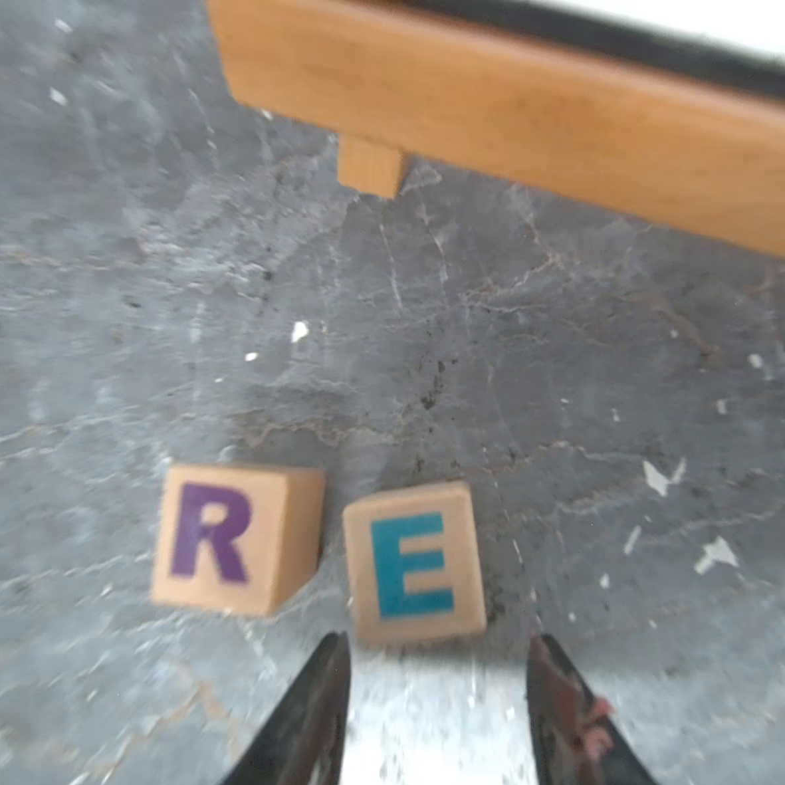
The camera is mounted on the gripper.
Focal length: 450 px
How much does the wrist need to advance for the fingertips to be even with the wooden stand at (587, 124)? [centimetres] about 2.6 cm
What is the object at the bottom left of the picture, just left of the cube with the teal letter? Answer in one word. Block
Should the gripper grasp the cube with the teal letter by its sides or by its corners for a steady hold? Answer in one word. Sides
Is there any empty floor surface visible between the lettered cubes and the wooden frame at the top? Yes, a stretch of grey surface lies between them.
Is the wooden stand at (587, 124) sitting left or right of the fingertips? right
